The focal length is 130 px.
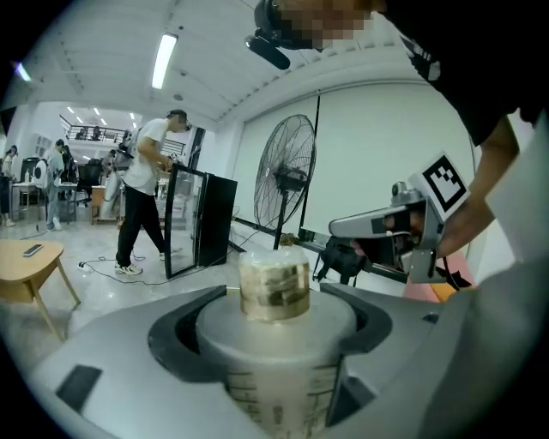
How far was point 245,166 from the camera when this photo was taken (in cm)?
241.0

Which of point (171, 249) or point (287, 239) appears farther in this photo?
point (287, 239)

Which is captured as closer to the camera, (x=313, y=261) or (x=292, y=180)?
(x=292, y=180)

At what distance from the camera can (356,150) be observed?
116.7 cm

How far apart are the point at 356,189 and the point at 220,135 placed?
11.106 ft

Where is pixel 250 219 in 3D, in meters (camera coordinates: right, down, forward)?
(-0.429, -0.015, 2.264)

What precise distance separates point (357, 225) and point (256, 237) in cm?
179.4

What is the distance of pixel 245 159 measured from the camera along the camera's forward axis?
2.427m

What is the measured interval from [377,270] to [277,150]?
150.3cm

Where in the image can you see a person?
(143, 197)

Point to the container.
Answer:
[274,351]

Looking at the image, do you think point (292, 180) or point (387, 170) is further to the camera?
point (387, 170)

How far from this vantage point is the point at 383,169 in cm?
99.7

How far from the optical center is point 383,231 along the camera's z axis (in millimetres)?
128

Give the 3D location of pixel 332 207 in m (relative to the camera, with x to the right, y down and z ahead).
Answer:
(0.642, -0.145, 1.370)

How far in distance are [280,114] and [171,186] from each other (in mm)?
2093

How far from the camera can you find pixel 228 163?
2556mm

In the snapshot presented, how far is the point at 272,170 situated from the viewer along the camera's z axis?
33.21 inches

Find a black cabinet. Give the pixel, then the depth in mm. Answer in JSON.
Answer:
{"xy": [204, 221], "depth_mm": 1294}

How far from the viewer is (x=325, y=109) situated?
1.360m
